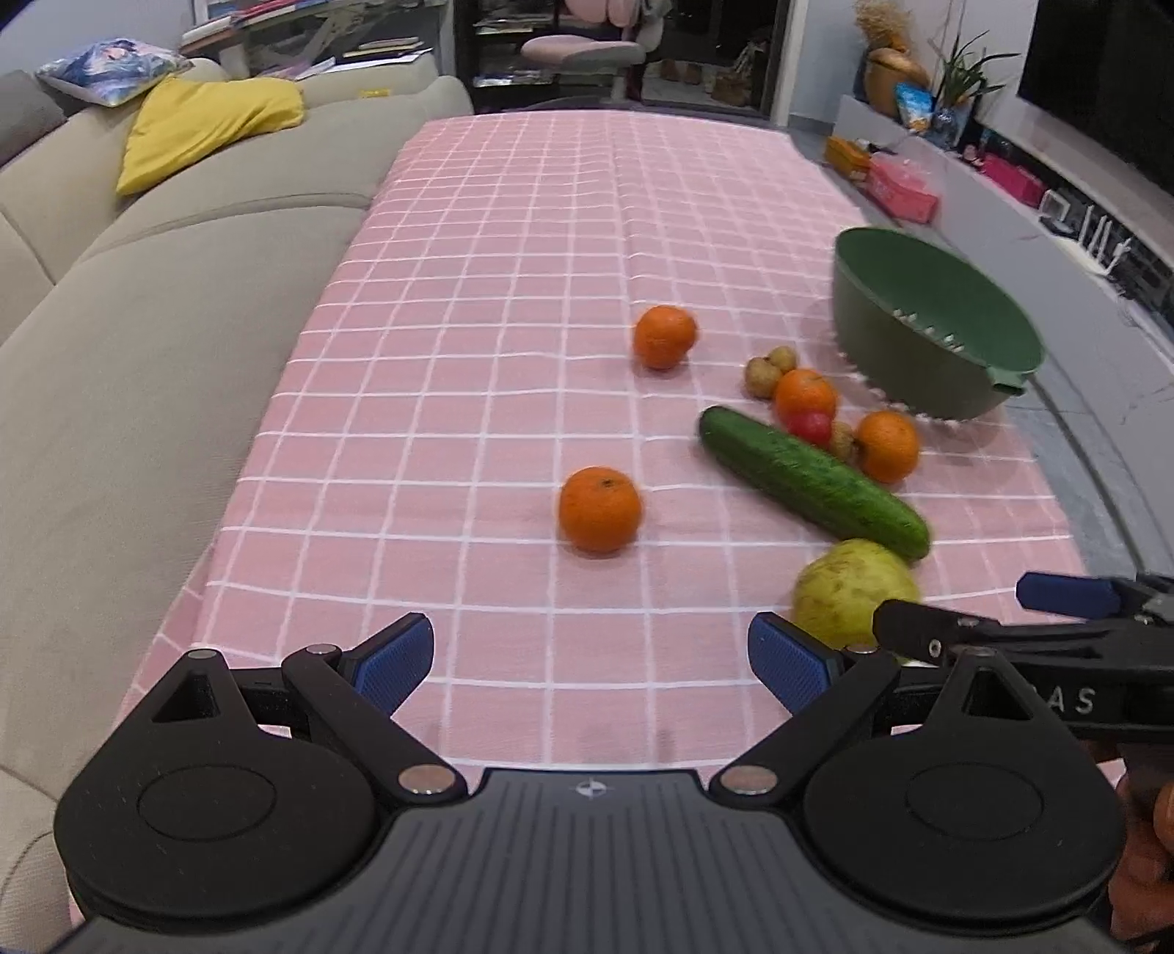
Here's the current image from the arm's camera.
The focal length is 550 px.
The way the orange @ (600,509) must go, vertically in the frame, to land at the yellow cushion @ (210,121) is up.
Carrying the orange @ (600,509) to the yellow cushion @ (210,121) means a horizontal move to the left in the frame.
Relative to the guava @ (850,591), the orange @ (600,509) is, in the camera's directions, 10.9 centimetres left, 3.5 centimetres up and 5.1 centimetres forward.
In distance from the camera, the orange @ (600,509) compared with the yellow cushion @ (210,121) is closer.
